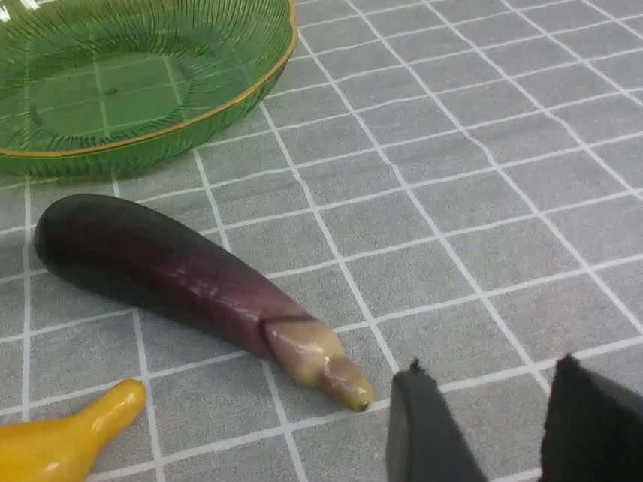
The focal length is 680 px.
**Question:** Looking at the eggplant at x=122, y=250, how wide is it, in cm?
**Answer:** 3.3

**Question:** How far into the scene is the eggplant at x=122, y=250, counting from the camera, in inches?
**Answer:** 11.0

